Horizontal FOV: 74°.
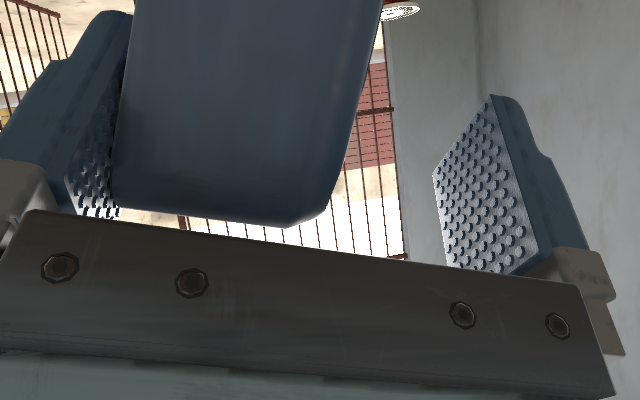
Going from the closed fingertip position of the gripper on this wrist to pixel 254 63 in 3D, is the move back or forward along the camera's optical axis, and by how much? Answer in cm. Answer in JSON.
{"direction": "back", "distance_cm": 3.3}

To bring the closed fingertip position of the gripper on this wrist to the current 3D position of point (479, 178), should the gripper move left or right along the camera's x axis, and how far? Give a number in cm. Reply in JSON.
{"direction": "right", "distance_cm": 4.7}

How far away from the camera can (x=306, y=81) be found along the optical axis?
99 mm

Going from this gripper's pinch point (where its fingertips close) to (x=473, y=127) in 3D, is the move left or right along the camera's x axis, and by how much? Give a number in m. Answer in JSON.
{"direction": "right", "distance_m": 0.048}

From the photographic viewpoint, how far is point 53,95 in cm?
8.3

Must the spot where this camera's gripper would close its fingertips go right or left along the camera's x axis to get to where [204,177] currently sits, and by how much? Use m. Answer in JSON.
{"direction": "left", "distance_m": 0.025}

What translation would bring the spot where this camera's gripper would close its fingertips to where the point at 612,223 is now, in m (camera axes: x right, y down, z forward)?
(1.333, 0.135, 1.806)

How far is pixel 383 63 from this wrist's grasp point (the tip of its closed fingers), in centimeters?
907.1

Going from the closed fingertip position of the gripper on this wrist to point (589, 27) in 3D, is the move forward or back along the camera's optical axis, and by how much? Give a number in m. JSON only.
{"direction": "forward", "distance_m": 1.763}

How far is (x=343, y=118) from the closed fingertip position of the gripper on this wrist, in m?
0.03

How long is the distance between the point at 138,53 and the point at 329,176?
51 mm

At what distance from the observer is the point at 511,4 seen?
2406mm

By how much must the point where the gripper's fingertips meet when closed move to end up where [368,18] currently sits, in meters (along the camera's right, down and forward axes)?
(0.014, -0.016, -0.027)

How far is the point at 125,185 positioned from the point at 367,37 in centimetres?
6.7

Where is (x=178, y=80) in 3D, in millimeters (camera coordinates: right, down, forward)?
(-31, -26, 93)

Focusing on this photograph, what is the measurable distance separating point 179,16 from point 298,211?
0.05 m

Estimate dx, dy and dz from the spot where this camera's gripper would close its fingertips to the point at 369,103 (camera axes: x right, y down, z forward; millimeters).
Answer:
(1024, -1964, 8647)

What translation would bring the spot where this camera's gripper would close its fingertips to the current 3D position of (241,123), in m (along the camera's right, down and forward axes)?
(-0.016, 0.010, -0.031)

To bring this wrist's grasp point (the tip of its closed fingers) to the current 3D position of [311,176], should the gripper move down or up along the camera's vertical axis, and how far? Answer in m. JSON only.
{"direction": "down", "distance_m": 0.022}

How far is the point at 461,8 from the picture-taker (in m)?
2.75
